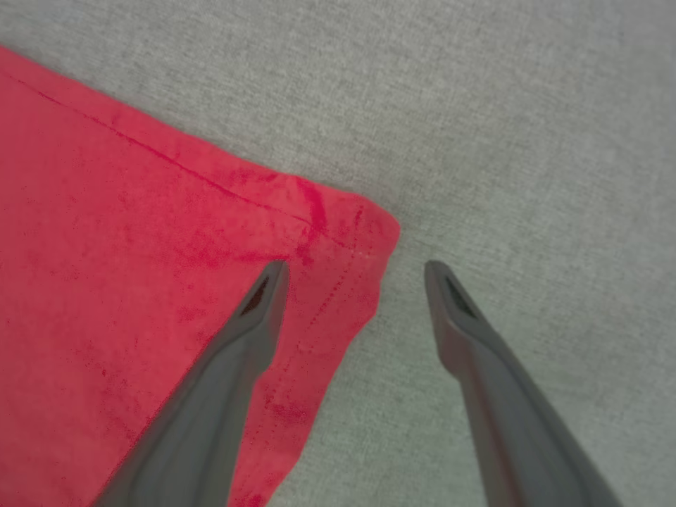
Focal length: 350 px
I'm wondering how far the spot at pixel 399,30 is from the spot at pixel 503,182. (Unit: metres) Answer in a sentence.
My estimate is 0.070 m.
Judge whether the spot at pixel 200,171 lies more than 0.29 m away from the camera. Answer yes or no.
no
Need the farther of the spot at pixel 13,250 and the spot at pixel 204,393 from the camera. Answer in a sentence.
The farther one is the spot at pixel 13,250.
Where along the depth axis is the spot at pixel 620,332, counting from the camera in metres? Tell me briefly.
Looks like 0.137 m.
